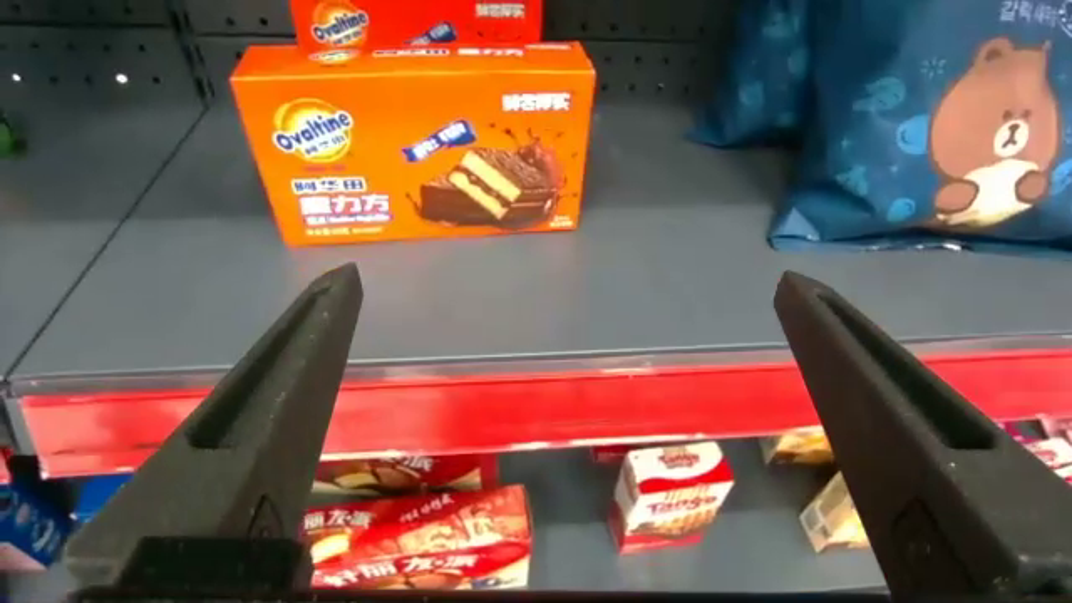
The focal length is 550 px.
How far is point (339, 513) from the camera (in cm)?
51.9
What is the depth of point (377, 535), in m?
0.50
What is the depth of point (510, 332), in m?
0.28
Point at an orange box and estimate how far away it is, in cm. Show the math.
Location: (411, 143)
Opposite edges: (249, 146), (586, 140)
Size in the image = sqrt((586 - 249)^2 + (146 - 140)^2) = 337 px
Real size: about 17.5 cm
Distance = focal length * real size / size in the image = 550 * 17.5 / 337 = 28.6 cm
